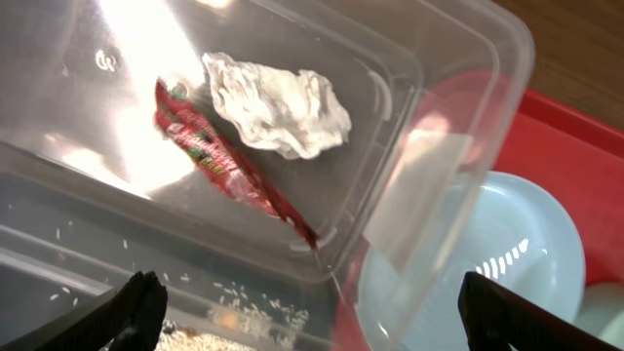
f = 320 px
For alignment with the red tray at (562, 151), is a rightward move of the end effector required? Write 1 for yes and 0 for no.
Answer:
1
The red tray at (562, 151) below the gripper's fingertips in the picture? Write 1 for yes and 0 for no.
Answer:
0
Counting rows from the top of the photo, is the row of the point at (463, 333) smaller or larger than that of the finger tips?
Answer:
larger
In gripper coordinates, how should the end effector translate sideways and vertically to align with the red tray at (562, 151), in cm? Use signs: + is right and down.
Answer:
(20.8, 2.3)
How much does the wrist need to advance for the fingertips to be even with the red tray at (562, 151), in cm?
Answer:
17.2
